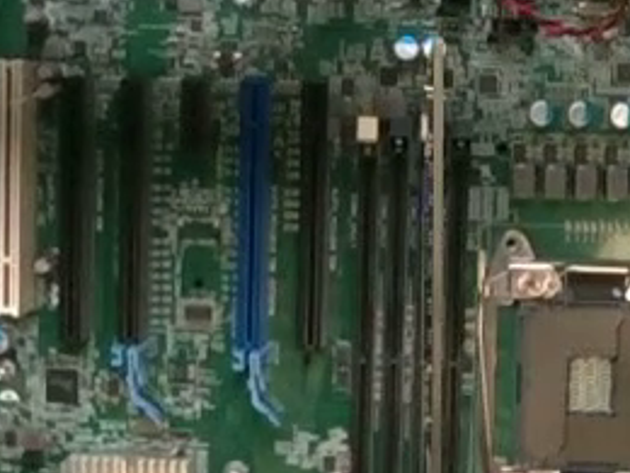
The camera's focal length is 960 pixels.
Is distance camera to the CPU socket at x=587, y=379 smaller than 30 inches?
Yes

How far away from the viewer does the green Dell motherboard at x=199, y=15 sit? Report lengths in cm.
33 centimetres

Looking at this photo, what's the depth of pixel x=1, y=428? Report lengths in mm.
349 millimetres

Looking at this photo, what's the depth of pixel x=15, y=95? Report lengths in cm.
32 centimetres

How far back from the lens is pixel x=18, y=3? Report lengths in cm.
33 centimetres

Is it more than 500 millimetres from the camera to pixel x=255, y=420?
No

